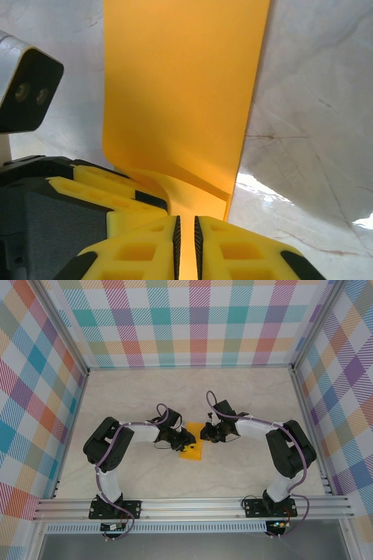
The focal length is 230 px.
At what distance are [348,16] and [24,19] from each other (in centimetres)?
23.4

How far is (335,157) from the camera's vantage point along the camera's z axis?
83 mm

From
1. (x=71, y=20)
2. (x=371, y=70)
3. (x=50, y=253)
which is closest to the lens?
(x=371, y=70)

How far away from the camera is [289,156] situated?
9.3 centimetres

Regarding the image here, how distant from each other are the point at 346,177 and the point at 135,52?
0.381 ft

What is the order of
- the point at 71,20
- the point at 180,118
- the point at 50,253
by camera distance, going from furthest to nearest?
1. the point at 71,20
2. the point at 180,118
3. the point at 50,253

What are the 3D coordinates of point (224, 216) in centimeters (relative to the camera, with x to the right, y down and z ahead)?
(2.2, 4.0, 12.2)

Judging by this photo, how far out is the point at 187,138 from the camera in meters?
0.12

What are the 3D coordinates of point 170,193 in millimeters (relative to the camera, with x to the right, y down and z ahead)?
(-8, 32, 142)

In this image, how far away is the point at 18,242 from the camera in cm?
9.6

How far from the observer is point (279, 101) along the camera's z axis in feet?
0.29

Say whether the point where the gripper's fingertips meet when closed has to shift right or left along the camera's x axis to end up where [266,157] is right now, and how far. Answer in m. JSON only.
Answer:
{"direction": "right", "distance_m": 0.034}

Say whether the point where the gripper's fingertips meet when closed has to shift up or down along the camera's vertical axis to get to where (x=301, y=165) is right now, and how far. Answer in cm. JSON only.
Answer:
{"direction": "up", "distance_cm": 2.5}

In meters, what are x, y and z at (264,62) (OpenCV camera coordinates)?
(0.031, -0.030, 0.088)

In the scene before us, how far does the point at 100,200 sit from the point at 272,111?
0.09 meters

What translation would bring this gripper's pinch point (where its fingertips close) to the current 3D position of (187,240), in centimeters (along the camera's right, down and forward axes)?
(0.1, 2.9, 5.3)

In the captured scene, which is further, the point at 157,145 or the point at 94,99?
the point at 94,99

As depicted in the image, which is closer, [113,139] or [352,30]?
[352,30]

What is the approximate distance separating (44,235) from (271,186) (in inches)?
3.91

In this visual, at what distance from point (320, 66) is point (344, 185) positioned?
44 mm

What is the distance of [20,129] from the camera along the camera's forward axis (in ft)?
0.40

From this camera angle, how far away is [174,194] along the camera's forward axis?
5.50 inches

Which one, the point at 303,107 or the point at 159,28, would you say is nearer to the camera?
the point at 303,107

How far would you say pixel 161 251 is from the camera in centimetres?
6.3

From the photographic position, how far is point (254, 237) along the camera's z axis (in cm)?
7.0

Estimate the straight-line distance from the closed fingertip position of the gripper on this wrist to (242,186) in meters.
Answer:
0.04

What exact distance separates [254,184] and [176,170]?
0.153 feet
